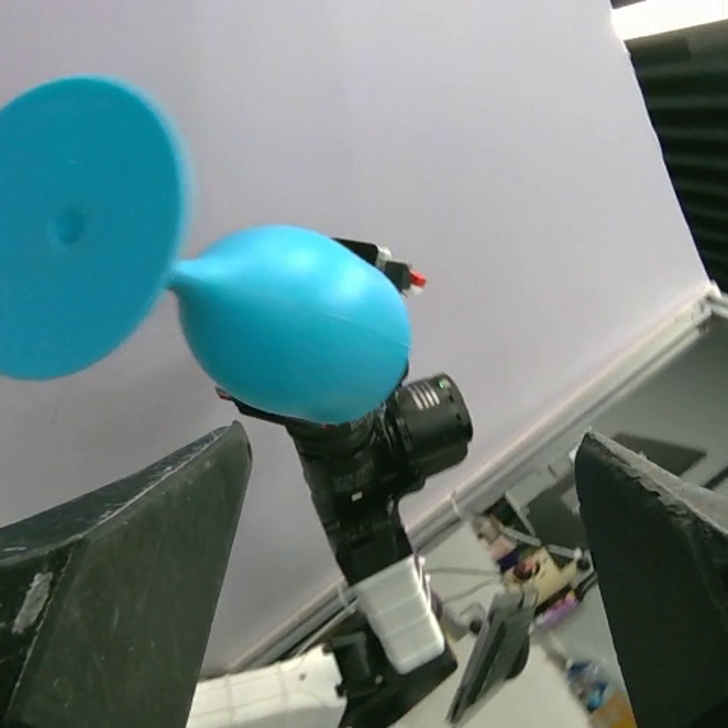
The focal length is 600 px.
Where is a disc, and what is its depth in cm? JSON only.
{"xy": [67, 196], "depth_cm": 18.1}
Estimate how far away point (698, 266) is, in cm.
82.9
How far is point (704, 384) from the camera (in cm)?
319.8
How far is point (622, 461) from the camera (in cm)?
11.8
